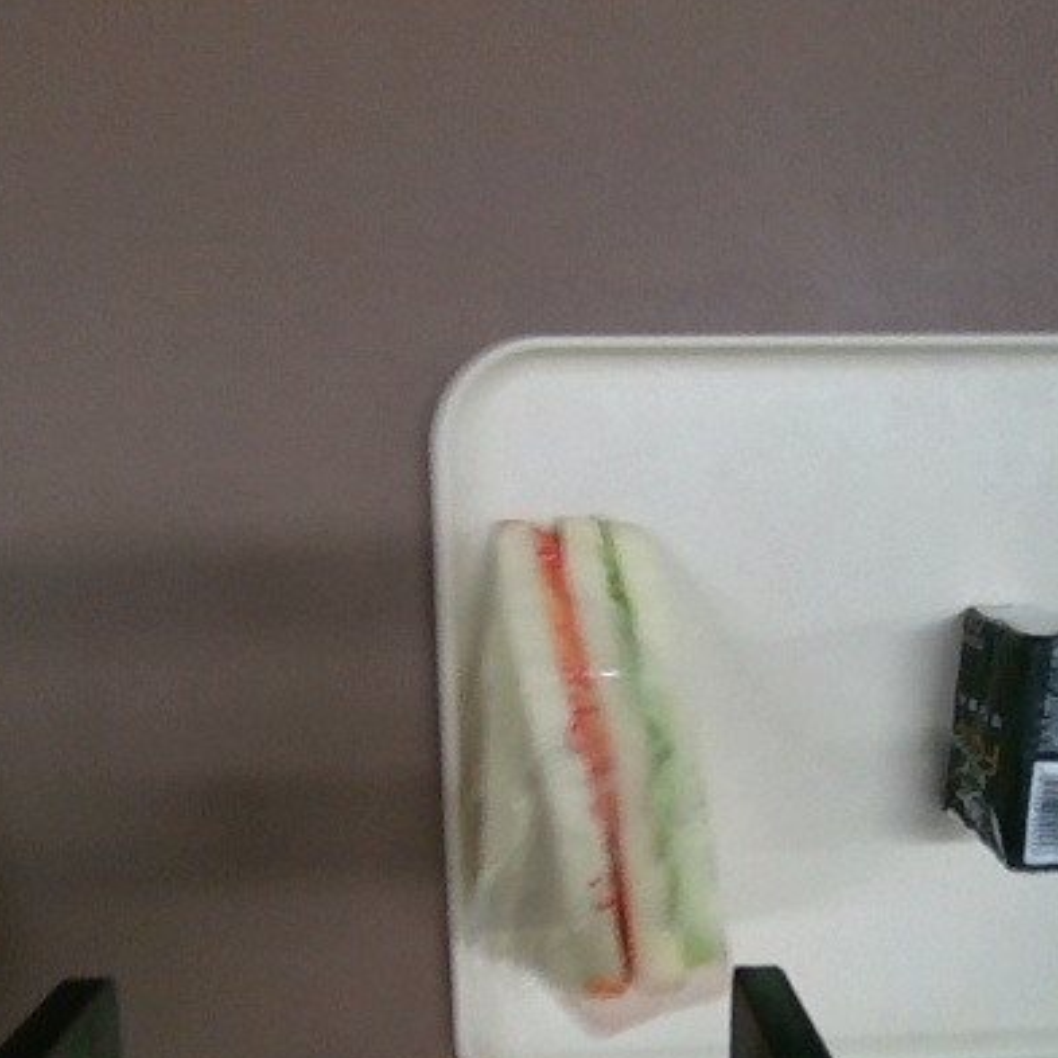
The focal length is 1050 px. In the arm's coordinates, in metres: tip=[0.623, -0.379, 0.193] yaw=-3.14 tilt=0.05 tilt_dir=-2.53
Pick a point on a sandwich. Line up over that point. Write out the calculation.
Sandwich: at (593, 757)
Going straight down, the gripper lands at: (508, 740)
Error right in the picture ~ 0.024 m
Error up in the picture ~ 0.000 m
Picture right, in the arm's axes = (cos(yaw), sin(yaw)) = (cos(-3.14), sin(-3.14)) = (-1.000, -0.002)
Picture up, in the arm's axes = (-sin(yaw), cos(yaw)) = (0.002, -1.000)
Move = error right * picture right + error up * picture up = 0.024 * (-1.000, -0.002) + 0.000 * (0.002, -1.000) = (-0.024, 0.000) m
Goal = tip + move = (0.623, -0.379) + (-0.024, 0.000) = (0.599, -0.379) m
Distance to move = sqrt((-0.024)**2 + 0.000**2) = 0.024 m
Lined up to begin with (within 0.02 m)? 0.024 >= 0.02, so no
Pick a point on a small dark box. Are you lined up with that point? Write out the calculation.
Small dark box: at (1029, 736)
Going straight down, the gripper lands at: (508, 740)
Error right in the picture ~ 0.151 m
Error up in the picture ~ 0.003 m
Picture right, in the arm's axes = (cos(yaw), sin(yaw)) = (cos(-3.14), sin(-3.14)) = (-1.000, -0.002)
Picture up, in the arm's axes = (-sin(yaw), cos(yaw)) = (0.002, -1.000)
Move = error right * picture right + error up * picture up = 0.151 * (-1.000, -0.002) + 0.003 * (0.002, -1.000) = (-0.151, -0.003) m
Goal = tip + move = (0.623, -0.379) + (-0.151, -0.003) = (0.472, -0.382) m
Distance to move = sqrt((-0.151)**2 + (-0.003)**2) = 0.151 m
Lined up (within 0.02 m)? 0.151 >= 0.02, so no
